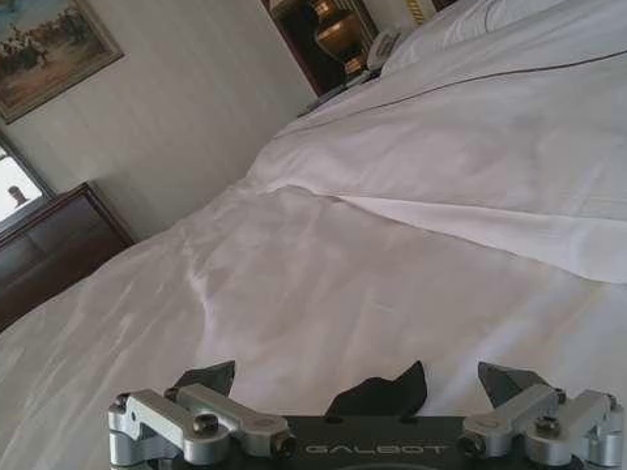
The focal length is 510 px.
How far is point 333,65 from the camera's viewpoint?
338.2 cm

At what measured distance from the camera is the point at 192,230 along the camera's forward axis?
1228 mm

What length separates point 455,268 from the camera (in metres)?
0.375

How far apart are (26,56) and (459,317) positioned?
3.340 metres

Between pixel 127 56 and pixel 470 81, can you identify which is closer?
pixel 470 81

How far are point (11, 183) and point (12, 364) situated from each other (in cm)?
245.6

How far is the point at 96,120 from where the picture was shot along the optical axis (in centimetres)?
314.0

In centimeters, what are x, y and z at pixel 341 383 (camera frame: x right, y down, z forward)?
(1.9, 9.9, 33.6)

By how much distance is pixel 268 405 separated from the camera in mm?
366

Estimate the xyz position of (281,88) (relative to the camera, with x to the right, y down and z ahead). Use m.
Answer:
(-0.208, -0.978, 3.455)

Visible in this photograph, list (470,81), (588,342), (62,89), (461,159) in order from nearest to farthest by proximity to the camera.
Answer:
(588,342)
(461,159)
(470,81)
(62,89)

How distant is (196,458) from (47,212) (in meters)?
2.922

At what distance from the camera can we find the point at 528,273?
324 millimetres

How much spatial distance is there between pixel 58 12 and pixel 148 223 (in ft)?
4.275

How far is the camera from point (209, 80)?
10.874ft

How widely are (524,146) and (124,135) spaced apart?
10.325 ft

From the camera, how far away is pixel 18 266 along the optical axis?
268.6cm

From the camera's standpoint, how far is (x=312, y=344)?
0.393 metres

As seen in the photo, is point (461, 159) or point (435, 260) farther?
point (461, 159)

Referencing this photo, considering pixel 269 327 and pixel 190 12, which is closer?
pixel 269 327

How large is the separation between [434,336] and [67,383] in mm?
536

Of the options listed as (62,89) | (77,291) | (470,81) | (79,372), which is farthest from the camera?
(62,89)

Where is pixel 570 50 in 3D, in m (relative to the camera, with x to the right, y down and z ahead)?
(0.240, -0.173, 0.472)
